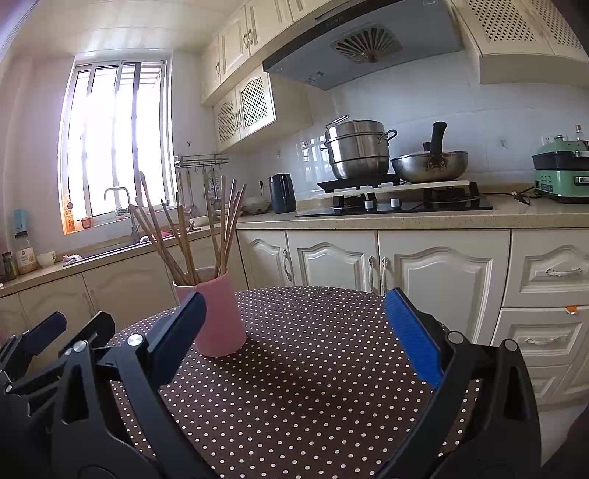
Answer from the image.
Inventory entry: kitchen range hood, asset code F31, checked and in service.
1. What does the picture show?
A kitchen with cream cabinets and a stove, seen past black gripper parts, with a container of sticks on a table in front.
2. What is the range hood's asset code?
The range hood's asset code is F31.
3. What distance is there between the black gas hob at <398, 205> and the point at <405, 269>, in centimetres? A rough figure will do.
They're about 21cm apart.
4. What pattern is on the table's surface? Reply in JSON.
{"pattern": "polka dots"}
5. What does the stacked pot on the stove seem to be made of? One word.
Metal
